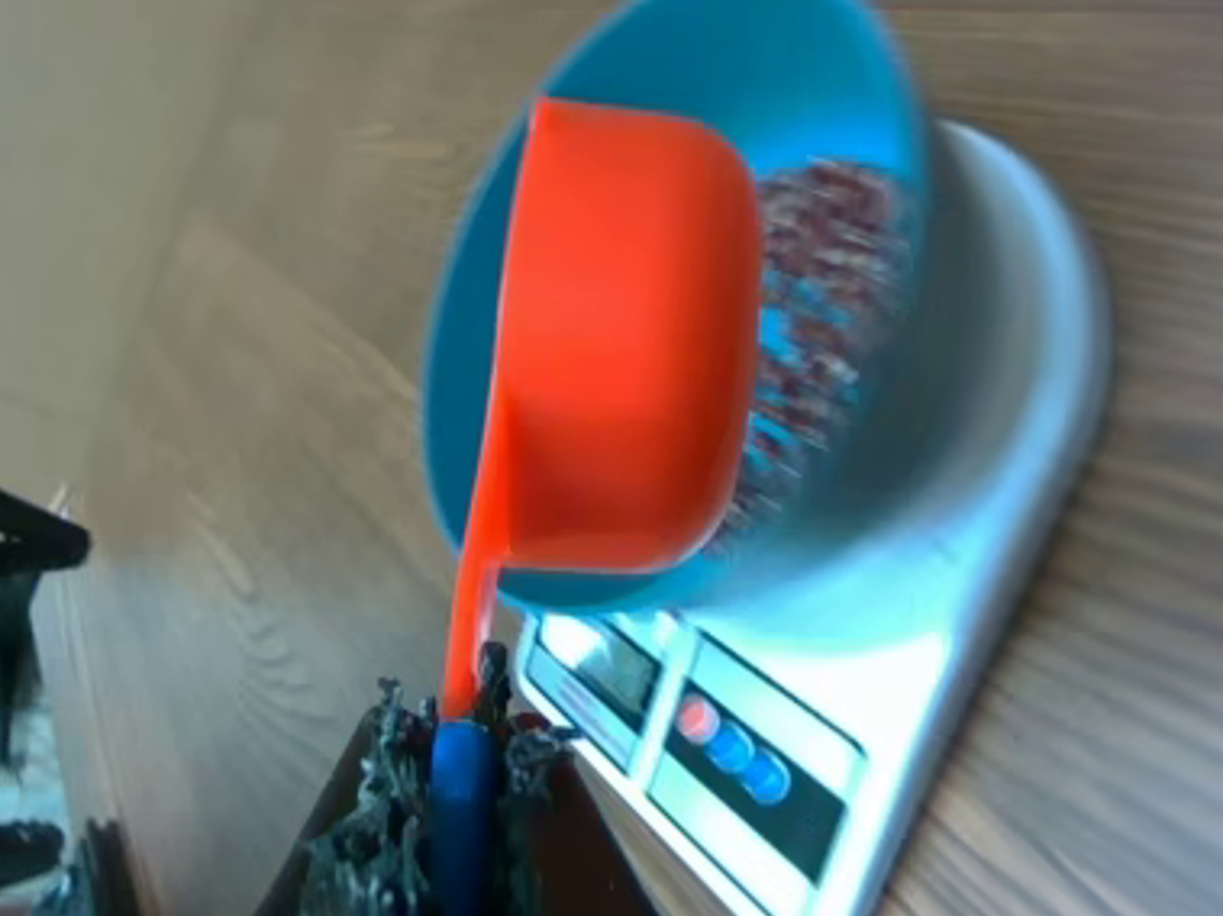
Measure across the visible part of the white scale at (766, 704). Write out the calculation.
Real size ≈ 19.2 cm
Edge pixels: (656, 830), (1102, 294)
Size in pixels = sqrt((1102 - 656)^2 + (830 - 294)^2) = 697 px
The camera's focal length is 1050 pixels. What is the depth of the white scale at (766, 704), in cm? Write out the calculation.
Depth = focal length * real size / size in pixels = 1050 * 19.2 / 697 = 28.9 cm
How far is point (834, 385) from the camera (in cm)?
26.4
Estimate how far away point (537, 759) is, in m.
0.081
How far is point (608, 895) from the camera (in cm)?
6.0
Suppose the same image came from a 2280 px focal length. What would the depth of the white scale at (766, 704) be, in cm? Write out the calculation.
Depth = focal length * real size / size in pixels = 2280 * 19.2 / 697 = 62.8 cm
